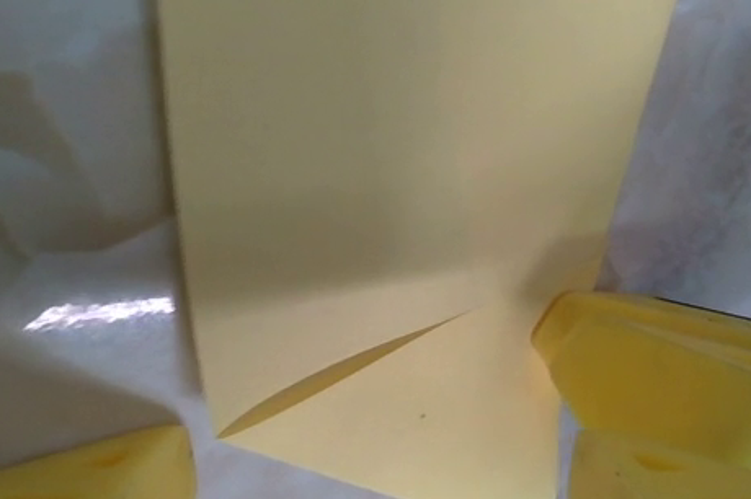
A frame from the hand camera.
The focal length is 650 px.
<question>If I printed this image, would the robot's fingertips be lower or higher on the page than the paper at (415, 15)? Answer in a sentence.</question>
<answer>The robot's fingertips are lower in the image.</answer>
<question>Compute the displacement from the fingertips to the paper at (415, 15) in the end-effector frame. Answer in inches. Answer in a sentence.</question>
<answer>0.2 in right, 2.3 in up and 0.9 in forward to get there.</answer>
